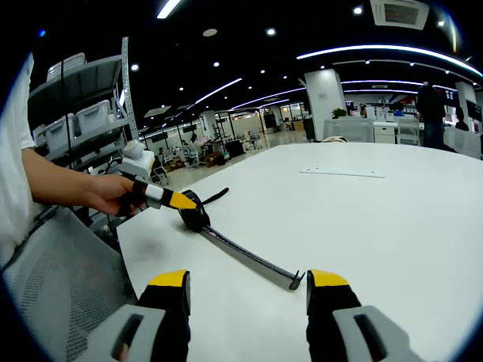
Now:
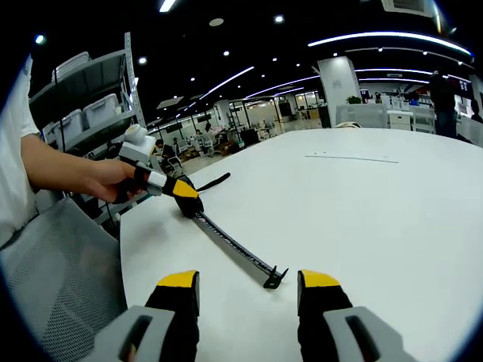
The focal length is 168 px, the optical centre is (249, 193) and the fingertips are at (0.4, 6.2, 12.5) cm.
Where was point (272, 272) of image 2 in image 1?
[294, 277]
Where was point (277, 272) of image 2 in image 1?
[298, 276]
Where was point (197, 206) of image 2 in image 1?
[205, 221]
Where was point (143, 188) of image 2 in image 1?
[145, 201]
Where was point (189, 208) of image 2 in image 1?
[195, 223]
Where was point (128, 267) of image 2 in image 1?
[136, 280]
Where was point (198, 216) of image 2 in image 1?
[207, 230]
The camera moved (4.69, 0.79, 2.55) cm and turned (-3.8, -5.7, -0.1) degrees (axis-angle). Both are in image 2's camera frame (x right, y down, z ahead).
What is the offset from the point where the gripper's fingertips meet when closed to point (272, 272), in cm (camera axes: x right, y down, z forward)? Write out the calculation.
In image 1: (294, 277)
Lens distortion: too large to triangulate
Estimated depth ≈ 14.2 cm
Right of the camera ≈ 2.1 cm
Down from the camera ≈ 7.2 cm
From the fingertips = (right, down, depth) - fingertips = (2.1, 7.2, 14.2) - (0.4, 6.2, 12.5) = (1.7, 1.0, 1.7) cm
Is that point where the fingertips would close? no
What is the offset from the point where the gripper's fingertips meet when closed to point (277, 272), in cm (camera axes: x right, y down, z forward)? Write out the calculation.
In image 1: (298, 276)
Lens distortion: too large to triangulate
Estimated depth ≈ 15.8 cm
Right of the camera ≈ 2.8 cm
Down from the camera ≈ 8.1 cm
From the fingertips = (right, down, depth) - fingertips = (2.8, 8.1, 15.8) - (0.4, 6.2, 12.5) = (2.4, 1.9, 3.3) cm
Is that point where the fingertips would close? no
